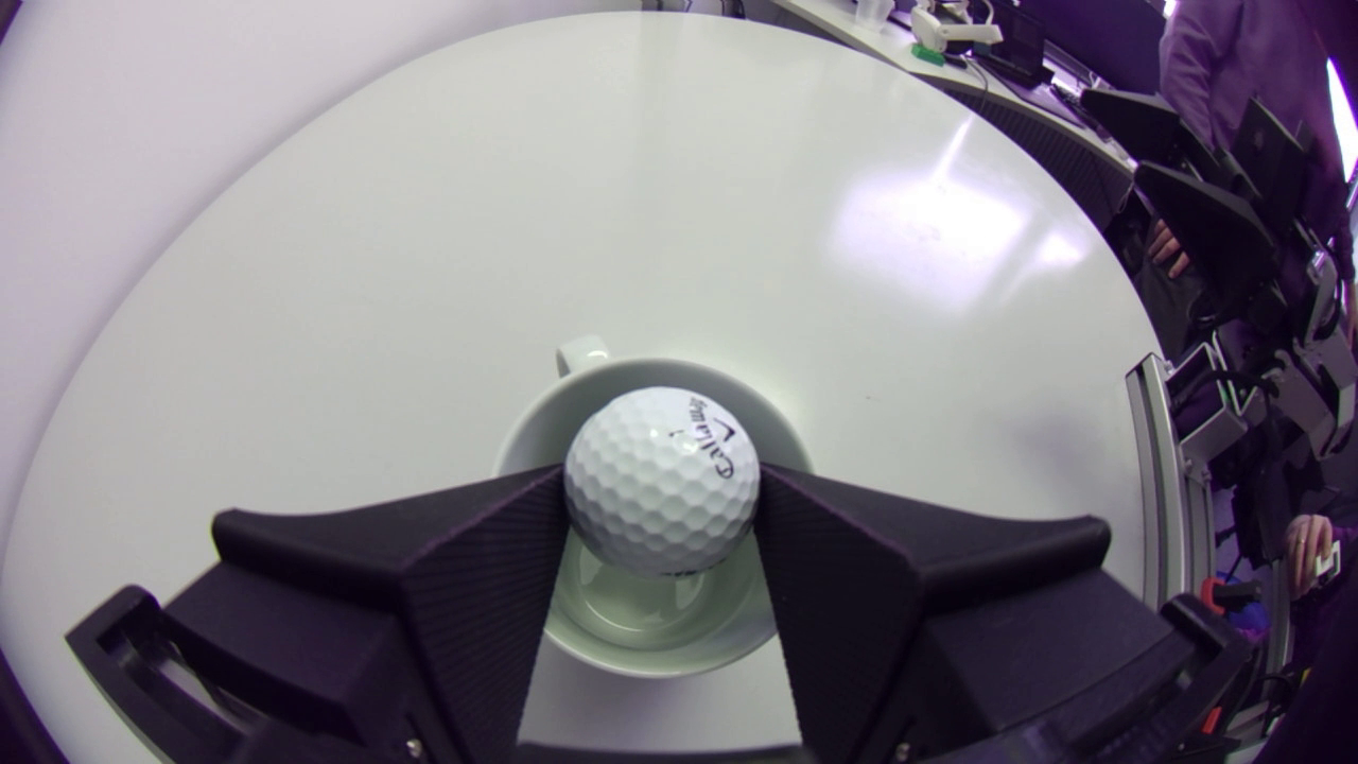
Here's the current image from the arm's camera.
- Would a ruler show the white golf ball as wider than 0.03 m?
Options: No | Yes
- Yes
